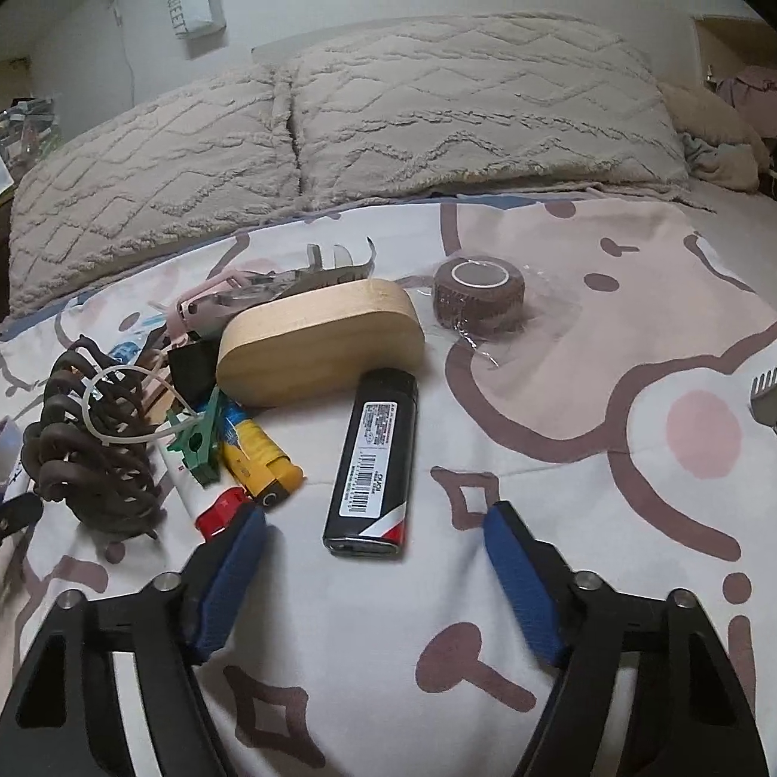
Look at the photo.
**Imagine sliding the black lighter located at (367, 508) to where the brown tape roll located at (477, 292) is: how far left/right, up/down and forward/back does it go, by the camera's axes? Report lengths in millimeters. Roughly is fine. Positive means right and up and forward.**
+49, +85, +48

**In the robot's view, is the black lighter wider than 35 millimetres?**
no

